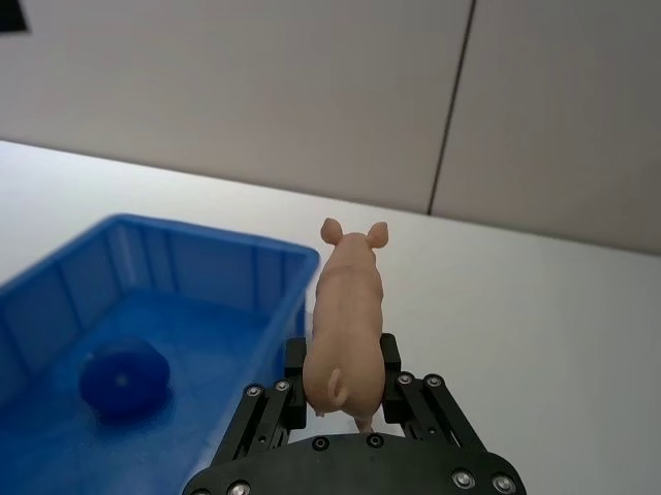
Input: the depth at the blue ball at (124, 376)? Answer in a sentence.
Output: I'd estimate 24.9 cm.
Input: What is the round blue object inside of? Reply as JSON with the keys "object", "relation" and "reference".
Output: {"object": "round blue object", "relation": "in", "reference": "blue bin"}
Input: Assess if the surface at (577, 315) is at a larger distance from the camera than the box at (206, 232). Answer yes or no.
Output: Yes
Input: Which has the larger depth value, the pink doll at (348, 303) or the surface at (140, 122)? Tell me briefly.
Output: The surface at (140, 122), by depth.
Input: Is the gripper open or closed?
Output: The gripper is partly open, with its fingers closed around a toy pig.
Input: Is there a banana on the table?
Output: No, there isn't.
